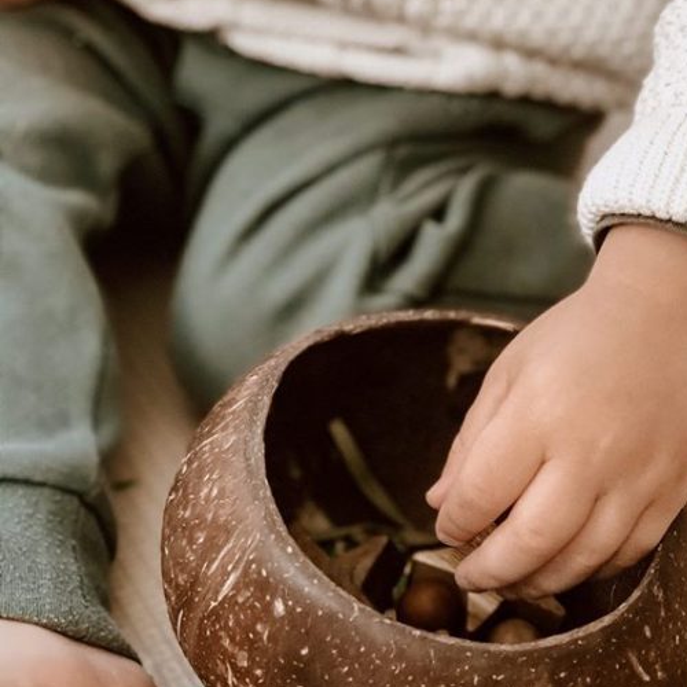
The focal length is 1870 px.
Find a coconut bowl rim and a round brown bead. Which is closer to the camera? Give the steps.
Coconut bowl rim: at (278, 520), depth ~ 43.7 cm
Round brown bead: at (432, 606), depth ~ 49.8 cm
Comparison: 43.7 < 49.8
Answer: coconut bowl rim
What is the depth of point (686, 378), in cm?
46.1
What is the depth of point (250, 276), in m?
0.60
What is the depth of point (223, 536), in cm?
44.2
